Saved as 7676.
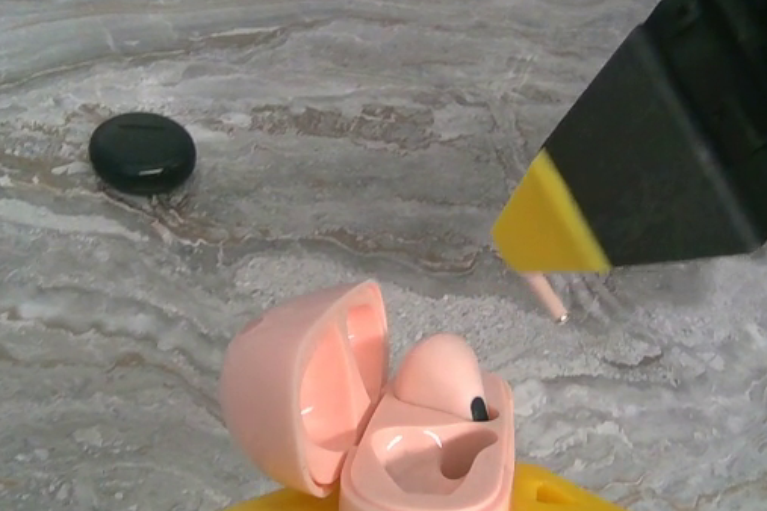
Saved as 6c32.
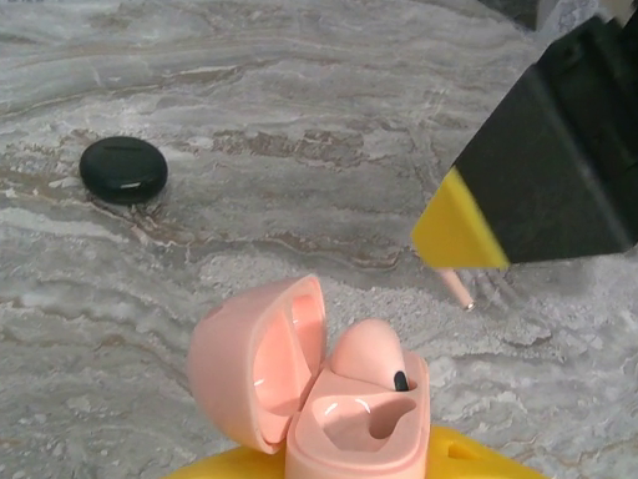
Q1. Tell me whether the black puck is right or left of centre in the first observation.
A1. Left

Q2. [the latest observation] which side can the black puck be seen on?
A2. Left

